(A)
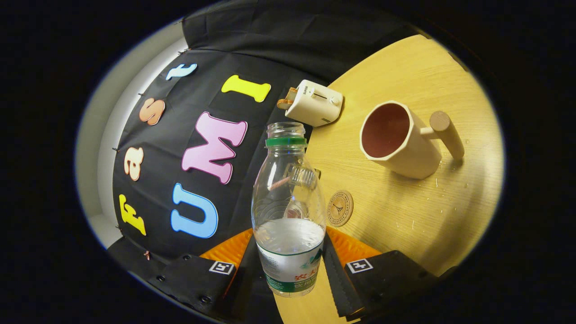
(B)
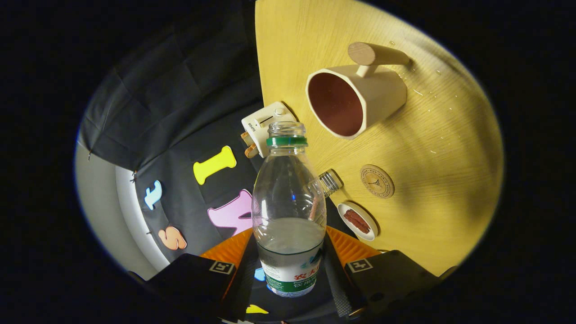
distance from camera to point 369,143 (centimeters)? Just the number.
24.7
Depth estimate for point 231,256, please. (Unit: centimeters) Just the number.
8.0
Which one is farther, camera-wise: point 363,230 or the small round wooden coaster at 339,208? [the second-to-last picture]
small round wooden coaster at 339,208
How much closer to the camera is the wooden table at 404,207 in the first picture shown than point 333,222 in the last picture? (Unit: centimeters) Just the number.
49.7
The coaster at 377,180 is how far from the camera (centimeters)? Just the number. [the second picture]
28.2
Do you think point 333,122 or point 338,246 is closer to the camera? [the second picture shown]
point 338,246
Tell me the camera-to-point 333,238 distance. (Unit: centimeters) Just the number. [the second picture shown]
11.0
